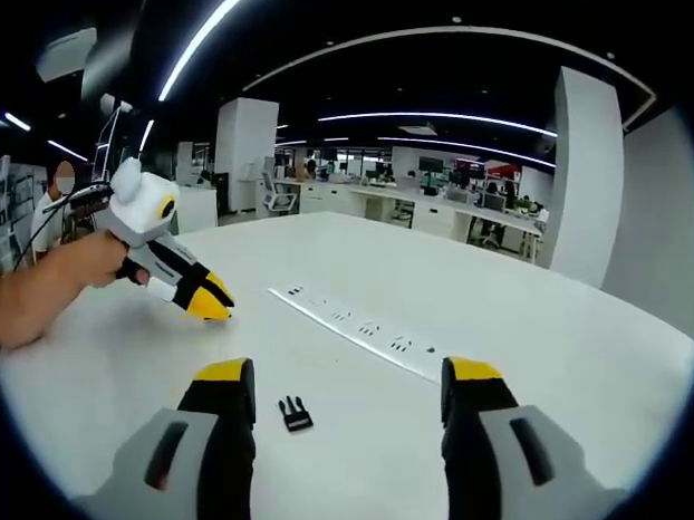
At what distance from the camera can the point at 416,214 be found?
7.120 ft

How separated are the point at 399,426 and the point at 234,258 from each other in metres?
0.42

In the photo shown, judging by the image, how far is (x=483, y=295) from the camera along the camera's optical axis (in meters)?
0.37

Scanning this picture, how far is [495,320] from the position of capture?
29.4 cm

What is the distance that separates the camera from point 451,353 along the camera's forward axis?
0.23 metres

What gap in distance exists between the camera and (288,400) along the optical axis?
166 mm

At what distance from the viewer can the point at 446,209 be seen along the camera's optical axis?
6.558ft

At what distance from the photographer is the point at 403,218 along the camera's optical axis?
345.8cm

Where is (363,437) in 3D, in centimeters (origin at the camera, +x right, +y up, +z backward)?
(1.2, -13.4, -14.0)

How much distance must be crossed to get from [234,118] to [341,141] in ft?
8.16

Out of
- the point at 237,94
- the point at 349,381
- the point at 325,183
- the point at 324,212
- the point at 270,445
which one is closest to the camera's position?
the point at 270,445

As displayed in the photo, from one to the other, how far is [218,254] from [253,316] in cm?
24.9

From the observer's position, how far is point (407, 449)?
0.422ft

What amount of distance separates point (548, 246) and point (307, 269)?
2.35 metres

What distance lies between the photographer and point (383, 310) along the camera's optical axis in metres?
0.31

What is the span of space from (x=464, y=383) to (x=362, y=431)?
0.363ft

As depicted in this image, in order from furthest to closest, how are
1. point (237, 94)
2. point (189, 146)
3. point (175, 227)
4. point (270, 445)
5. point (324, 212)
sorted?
point (189, 146)
point (237, 94)
point (175, 227)
point (324, 212)
point (270, 445)

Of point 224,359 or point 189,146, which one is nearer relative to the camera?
point 224,359

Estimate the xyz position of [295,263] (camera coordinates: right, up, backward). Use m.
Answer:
(-0.098, -0.007, -0.437)

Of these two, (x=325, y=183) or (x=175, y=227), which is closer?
(x=175, y=227)

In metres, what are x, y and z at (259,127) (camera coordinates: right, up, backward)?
(-1.821, 2.757, -4.103)

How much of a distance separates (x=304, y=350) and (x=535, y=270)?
26.99 inches
